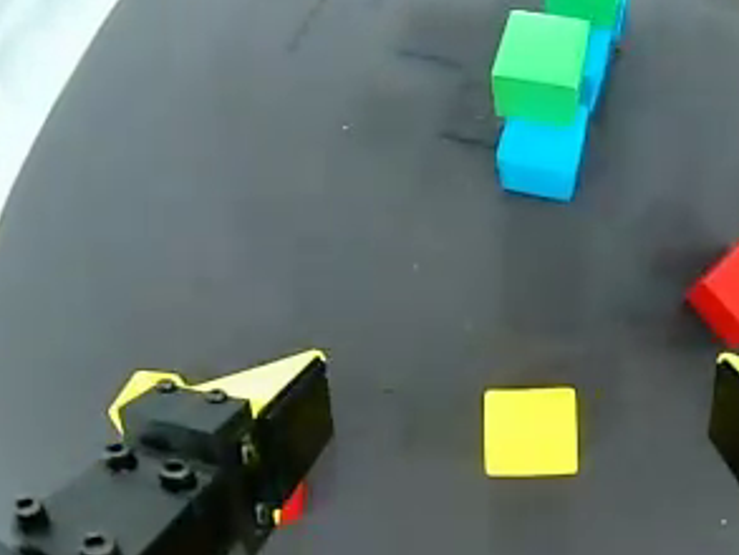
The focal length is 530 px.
How far from the camera would you say the table seen at (296, 132) is? Reply in plain English. The distance between the camera and the table seen at (296, 132) comes out to 25.4 centimetres.
More than 15 centimetres between the camera and the spot at (99, 132)? yes
Next: the spot at (162, 180) or the spot at (208, 409), which is closer to the camera? Reply in plain English. Of the spot at (162, 180) and the spot at (208, 409), the one in front from the camera's view is the spot at (208, 409).
Give me the depth of the spot at (271, 180). Reply in plain English. The spot at (271, 180) has a depth from the camera of 25.2 centimetres.
Give the depth of the spot at (472, 467) relative to the camera. Reply in plain English. The spot at (472, 467) appears at a camera distance of 19.8 centimetres.
Say the depth of the spot at (369, 182). Reply in plain English. The distance between the camera and the spot at (369, 182) comes out to 23.6 centimetres.
how far away is the spot at (94, 6) from the camera in this shot
Reply in plain English. Seen from the camera, the spot at (94, 6) lies at a depth of 128.1 centimetres.
Please give distance of the table seen at (296, 132) from the spot at (208, 409). Reply in plain English. distance from the table seen at (296, 132) to the spot at (208, 409) is roughly 19.2 centimetres
